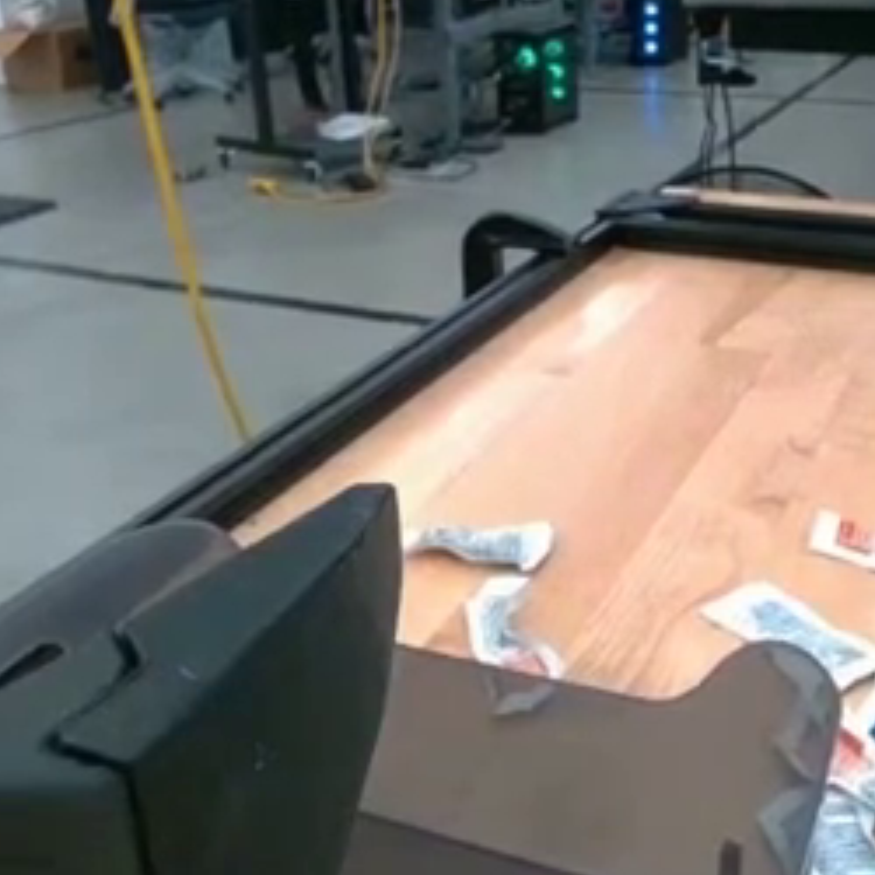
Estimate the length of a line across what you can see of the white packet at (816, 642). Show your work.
Actual span ≈ 6.1 cm
Edges: (725, 595), (874, 672)
Apparent span = √((874 − 725)² + (672 − 595)²) = 168 px
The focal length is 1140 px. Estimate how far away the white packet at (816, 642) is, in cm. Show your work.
Depth = focal length × actual span / apparent span = 1140 × 6.1 / 168 = 41.4 cm
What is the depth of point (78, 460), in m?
2.335
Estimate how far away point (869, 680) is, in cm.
36.3
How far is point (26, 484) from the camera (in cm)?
224.3
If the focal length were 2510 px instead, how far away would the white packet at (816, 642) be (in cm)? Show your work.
Depth = focal length × actual span / apparent span = 2510 × 6.1 / 168 = 91.1 cm
